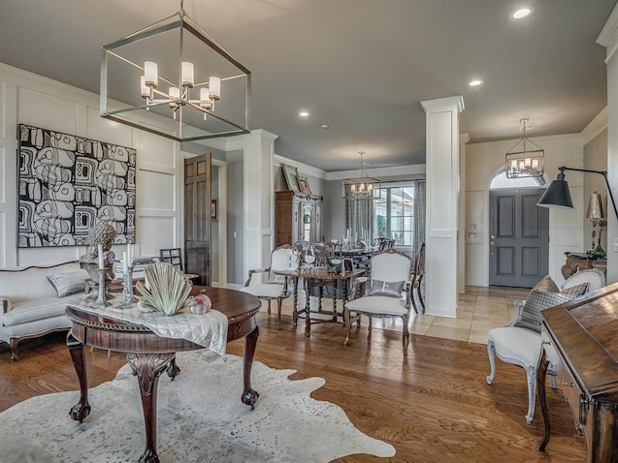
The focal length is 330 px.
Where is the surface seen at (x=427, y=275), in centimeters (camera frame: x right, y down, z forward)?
(167, 62, 473)

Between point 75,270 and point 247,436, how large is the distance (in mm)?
3245

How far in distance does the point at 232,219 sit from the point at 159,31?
15.9 feet

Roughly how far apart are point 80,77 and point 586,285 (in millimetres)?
5333

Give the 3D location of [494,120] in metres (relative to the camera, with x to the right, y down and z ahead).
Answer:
(3.02, -1.82, 5.46)

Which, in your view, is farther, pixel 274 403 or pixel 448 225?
pixel 448 225

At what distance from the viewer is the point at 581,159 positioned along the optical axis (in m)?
6.25

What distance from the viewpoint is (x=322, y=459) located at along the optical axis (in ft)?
5.78

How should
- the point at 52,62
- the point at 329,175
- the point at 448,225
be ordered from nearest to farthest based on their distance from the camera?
the point at 52,62, the point at 448,225, the point at 329,175

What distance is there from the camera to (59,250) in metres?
4.07

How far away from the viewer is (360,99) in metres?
4.59

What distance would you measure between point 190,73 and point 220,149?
14.5 ft

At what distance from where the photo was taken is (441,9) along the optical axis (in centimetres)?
269

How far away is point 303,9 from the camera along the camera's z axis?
8.90ft

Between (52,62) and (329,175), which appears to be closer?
(52,62)

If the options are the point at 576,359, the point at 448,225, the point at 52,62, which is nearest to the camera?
the point at 576,359

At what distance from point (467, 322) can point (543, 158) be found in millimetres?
3593

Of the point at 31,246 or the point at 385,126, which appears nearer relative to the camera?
the point at 31,246

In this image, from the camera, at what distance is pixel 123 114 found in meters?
4.71

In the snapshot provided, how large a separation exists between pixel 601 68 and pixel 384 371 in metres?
4.03

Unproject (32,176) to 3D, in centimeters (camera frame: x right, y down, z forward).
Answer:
(-311, -62, 375)

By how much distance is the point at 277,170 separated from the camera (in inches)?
324

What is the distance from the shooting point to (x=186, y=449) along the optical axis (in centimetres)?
184
